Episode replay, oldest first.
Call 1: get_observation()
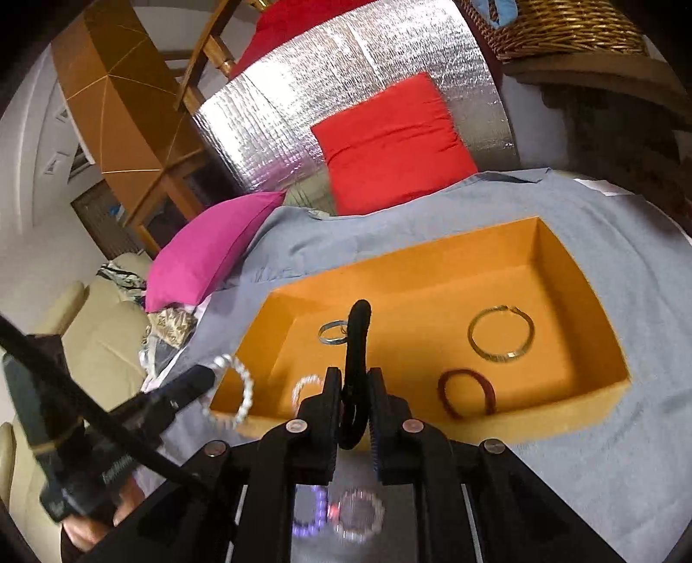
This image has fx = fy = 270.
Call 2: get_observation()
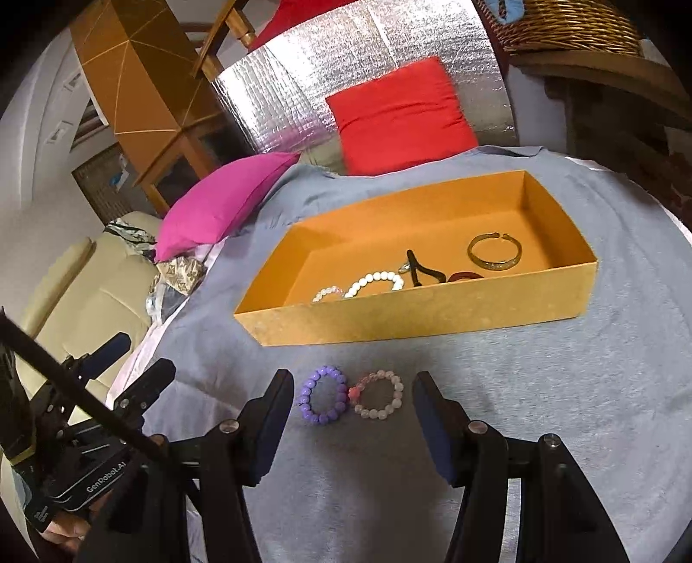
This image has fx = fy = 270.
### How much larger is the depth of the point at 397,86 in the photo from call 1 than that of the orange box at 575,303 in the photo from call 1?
40.6 cm

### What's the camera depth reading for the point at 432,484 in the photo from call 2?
14.9 cm

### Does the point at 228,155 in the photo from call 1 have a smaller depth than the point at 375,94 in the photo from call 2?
Nope

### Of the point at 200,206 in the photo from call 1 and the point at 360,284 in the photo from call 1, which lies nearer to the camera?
The point at 360,284 in the photo from call 1

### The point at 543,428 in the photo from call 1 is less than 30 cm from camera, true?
Yep

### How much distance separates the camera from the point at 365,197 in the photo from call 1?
64.7 cm

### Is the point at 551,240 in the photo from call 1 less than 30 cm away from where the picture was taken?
Yep

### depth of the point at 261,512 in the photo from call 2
17.6 cm

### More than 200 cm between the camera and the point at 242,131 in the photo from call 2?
Nope

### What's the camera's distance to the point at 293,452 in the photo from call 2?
21.1 cm

